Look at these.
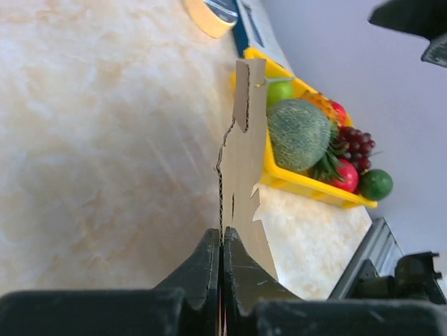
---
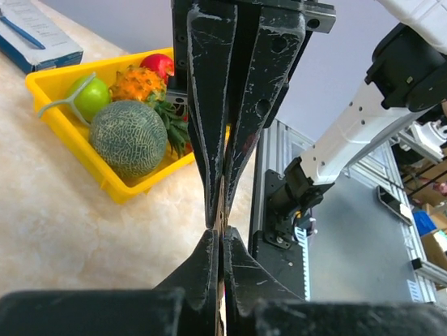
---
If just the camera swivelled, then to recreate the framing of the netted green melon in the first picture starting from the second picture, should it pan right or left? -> Left.
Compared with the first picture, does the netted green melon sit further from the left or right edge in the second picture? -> Right.
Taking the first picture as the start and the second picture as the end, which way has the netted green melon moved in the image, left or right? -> Left.
